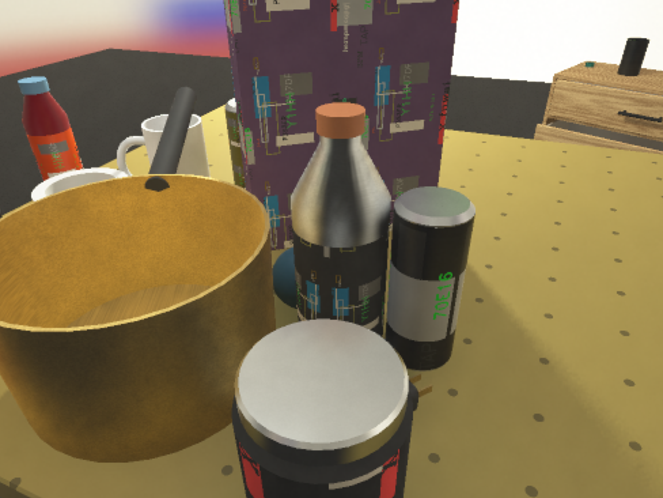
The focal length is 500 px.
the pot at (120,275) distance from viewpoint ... 0.45 m
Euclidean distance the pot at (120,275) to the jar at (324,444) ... 0.32 m
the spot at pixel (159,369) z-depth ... 0.28 m
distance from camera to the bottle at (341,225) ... 0.31 m
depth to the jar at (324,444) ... 0.20 m
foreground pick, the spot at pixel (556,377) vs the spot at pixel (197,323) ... The spot at pixel (197,323)
